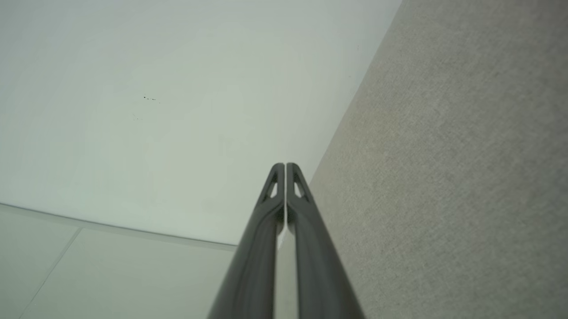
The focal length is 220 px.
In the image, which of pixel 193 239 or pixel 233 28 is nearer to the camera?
pixel 233 28

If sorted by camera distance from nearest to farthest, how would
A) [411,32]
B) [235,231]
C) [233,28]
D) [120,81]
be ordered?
[411,32], [233,28], [120,81], [235,231]

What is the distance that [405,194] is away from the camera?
8.07 inches

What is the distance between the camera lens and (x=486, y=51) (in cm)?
15.9

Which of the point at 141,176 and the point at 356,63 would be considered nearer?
the point at 356,63

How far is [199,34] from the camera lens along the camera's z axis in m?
0.534

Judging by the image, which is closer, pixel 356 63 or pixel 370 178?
pixel 370 178

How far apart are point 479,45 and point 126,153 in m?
0.942

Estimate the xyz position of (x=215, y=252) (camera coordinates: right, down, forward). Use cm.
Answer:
(-31.4, 45.4, 100.7)

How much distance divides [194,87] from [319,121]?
377 mm

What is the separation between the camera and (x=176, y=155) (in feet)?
2.497

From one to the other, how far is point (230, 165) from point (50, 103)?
56.2 cm

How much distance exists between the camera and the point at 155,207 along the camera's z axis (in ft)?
3.005

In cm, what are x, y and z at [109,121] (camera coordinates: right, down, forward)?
(-56.8, -11.2, 69.5)

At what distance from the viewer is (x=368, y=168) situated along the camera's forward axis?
0.276 m

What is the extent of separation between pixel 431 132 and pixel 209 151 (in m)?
0.671

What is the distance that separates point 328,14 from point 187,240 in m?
1.052

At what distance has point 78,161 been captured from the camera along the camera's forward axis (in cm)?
78.0

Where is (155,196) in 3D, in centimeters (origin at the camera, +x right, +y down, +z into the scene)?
(-52.6, 17.1, 88.8)

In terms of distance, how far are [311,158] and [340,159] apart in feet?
1.187

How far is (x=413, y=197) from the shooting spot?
0.637 feet

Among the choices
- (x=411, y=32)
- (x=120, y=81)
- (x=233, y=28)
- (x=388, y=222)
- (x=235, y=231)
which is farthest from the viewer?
(x=235, y=231)

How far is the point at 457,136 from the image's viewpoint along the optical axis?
0.548 ft
